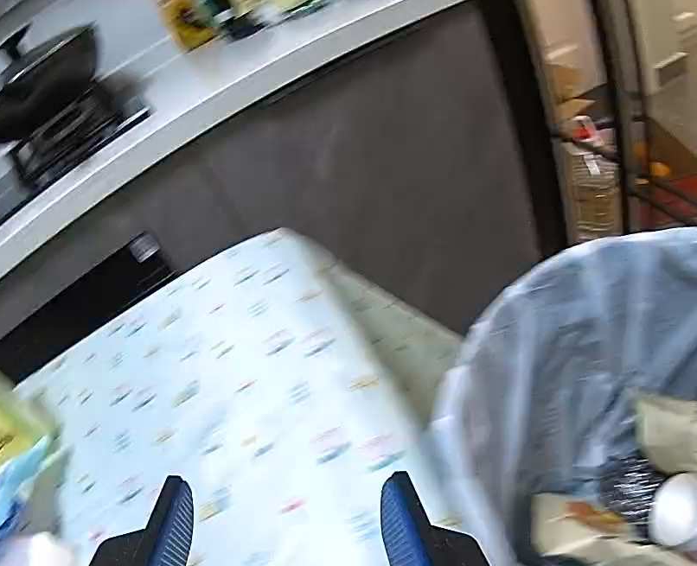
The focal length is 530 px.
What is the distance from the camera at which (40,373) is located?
1.493 feet

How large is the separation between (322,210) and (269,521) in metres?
0.641

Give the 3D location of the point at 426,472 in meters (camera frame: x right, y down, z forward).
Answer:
(0.038, 0.088, 0.241)

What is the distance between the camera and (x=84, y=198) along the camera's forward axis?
26.08 inches

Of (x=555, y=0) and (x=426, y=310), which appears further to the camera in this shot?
(x=426, y=310)

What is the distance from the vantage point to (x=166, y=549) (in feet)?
0.290

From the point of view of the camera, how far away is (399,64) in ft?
2.554

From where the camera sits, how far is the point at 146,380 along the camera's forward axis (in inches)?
14.82

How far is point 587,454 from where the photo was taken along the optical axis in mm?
414

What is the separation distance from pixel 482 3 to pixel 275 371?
0.751 m

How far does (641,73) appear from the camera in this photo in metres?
0.661

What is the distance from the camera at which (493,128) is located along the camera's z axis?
0.910 meters

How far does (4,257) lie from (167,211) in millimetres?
246

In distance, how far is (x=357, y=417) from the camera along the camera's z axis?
0.279m

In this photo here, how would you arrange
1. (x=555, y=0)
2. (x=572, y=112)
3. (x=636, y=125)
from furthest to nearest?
(x=572, y=112) > (x=555, y=0) > (x=636, y=125)

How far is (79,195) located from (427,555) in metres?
0.705

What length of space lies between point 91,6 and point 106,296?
2.389ft

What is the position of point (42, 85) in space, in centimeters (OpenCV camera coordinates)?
(-47.9, -34.2, 73.0)

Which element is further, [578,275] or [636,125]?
[636,125]

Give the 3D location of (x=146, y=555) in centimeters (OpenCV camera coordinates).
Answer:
(-3.5, 4.7, 8.1)

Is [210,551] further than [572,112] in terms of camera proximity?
No

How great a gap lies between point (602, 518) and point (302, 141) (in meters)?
0.628

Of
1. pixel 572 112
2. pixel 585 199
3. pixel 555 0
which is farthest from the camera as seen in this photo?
pixel 585 199
